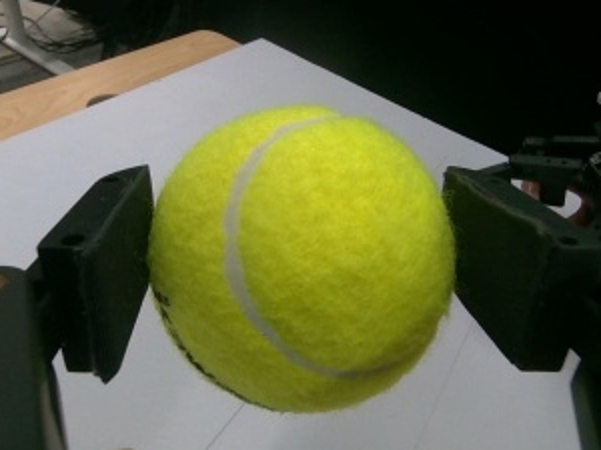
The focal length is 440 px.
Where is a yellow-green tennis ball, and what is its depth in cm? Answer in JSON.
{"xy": [301, 253], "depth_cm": 7.7}
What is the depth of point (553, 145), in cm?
34.2
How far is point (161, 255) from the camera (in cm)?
9.5
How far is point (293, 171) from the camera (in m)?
0.081
